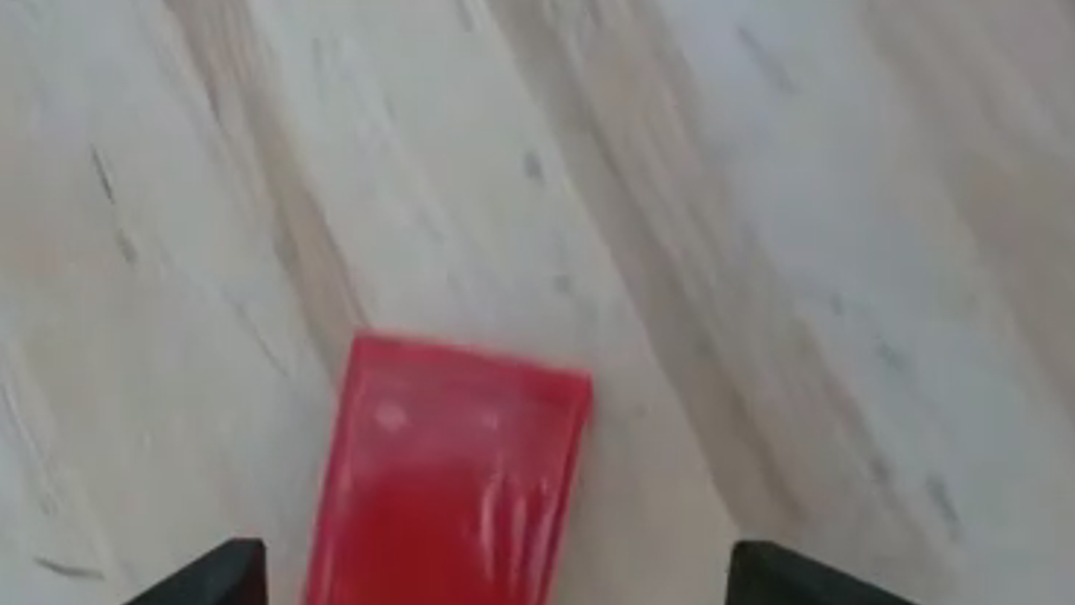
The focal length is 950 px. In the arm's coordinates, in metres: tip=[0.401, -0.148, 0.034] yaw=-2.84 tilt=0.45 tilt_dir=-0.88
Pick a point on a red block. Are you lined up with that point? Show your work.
Red block: at (454, 416)
Where the gripper would land: (508, 559)
Error right in the image ≈ -0.008 m
Error up in the image ≈ 0.019 m
Image right, in the arm's axes = (cos(yaw), sin(yaw)) = (cos(-2.84), sin(-2.84)) = (-0.955, -0.297)
Image up, in the arm's axes = (-sin(yaw), cos(yaw)) = (0.297, -0.955)
Move = error right · image right + error up · image up = -0.008 · (-0.955, -0.297) + 0.019 · (0.297, -0.955) = (0.013, -0.016) m
Goal = tip + move = (0.401, -0.148) + (0.013, -0.016) = (0.414, -0.164) m
Length of the move = √(0.013² + (-0.016)²) = 0.021 m
Lined up (within 0.02 m)? 0.021 ≥ 0.02, so no
